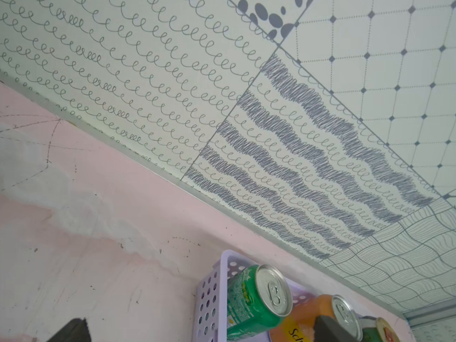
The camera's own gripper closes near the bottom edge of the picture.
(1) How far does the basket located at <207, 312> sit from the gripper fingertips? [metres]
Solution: 0.211
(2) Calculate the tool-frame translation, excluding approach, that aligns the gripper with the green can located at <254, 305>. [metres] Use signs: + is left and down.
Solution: [-0.057, 0.119]
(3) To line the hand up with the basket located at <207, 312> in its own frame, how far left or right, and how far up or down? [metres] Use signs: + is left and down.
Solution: [-0.008, 0.160]
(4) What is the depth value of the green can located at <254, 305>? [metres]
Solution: 0.248
